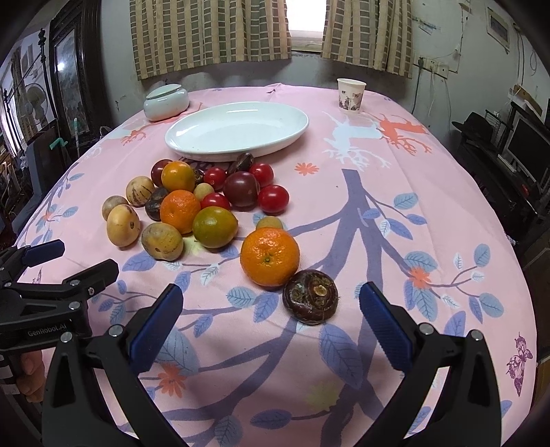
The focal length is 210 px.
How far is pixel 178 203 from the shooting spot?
0.193 m

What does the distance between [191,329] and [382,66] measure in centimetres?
112.5

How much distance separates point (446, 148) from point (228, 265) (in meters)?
1.555

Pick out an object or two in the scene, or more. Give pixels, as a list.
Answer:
- dark brown water chestnut [311,301]

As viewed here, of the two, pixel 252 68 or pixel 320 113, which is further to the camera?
pixel 252 68

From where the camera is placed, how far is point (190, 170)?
8.66 inches

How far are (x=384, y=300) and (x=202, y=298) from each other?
13.9cm

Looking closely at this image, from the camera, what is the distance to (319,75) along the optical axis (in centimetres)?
90.9

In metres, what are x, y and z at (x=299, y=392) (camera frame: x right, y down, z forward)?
(0.019, 0.116, 0.111)

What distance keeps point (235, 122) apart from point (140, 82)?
1221 mm

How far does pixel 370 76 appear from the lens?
84.8 cm

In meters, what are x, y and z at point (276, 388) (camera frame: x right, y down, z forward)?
(0.003, 0.114, 0.115)

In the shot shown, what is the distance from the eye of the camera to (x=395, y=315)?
0.073 m

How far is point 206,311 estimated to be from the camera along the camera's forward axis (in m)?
0.156

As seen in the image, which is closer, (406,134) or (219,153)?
(219,153)

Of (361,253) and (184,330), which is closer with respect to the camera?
(184,330)

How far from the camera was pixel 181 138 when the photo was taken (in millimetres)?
349

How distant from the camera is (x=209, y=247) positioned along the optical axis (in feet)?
0.623
